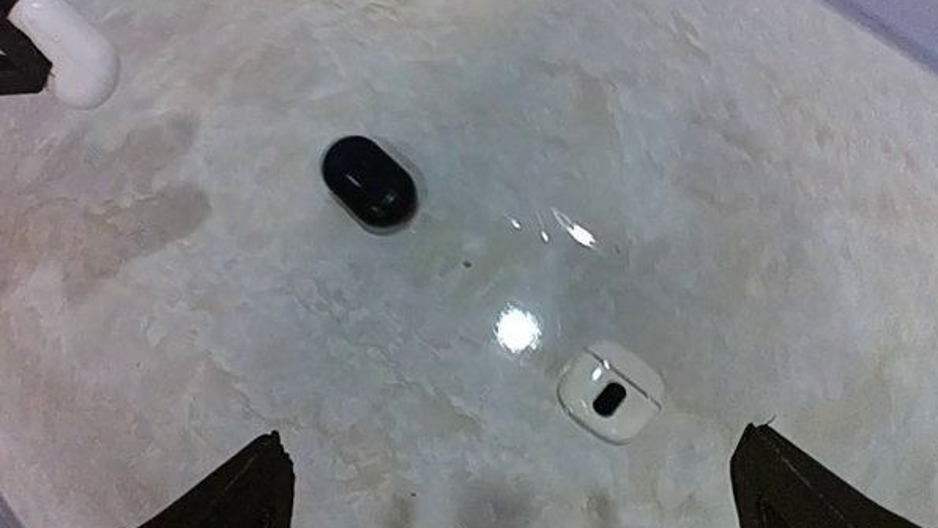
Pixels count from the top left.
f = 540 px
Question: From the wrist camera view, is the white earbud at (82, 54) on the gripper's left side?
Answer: Yep

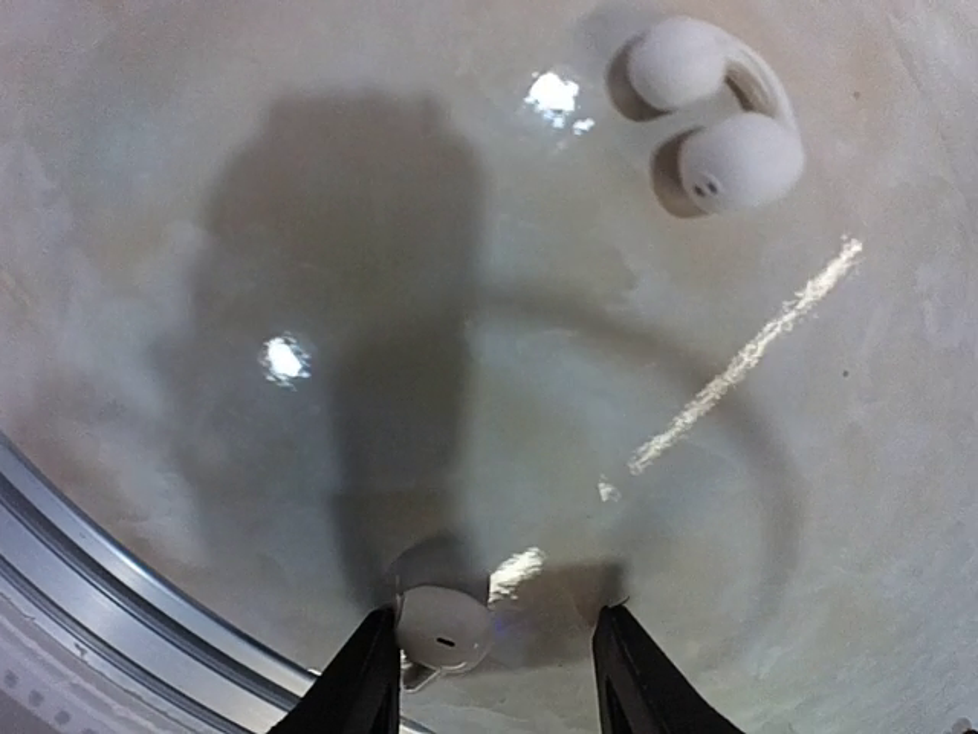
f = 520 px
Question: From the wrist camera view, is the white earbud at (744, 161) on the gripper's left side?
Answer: Nope

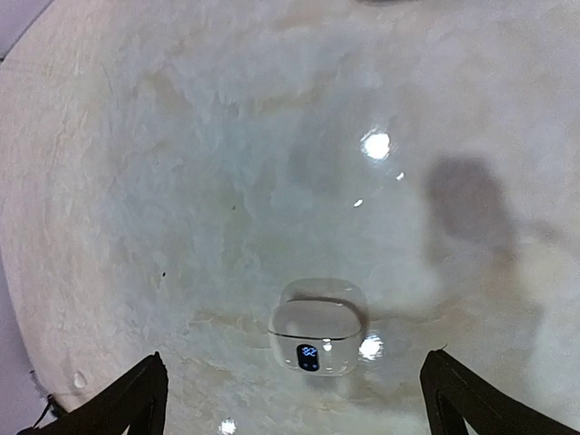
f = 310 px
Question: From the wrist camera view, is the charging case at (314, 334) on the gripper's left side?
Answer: Nope

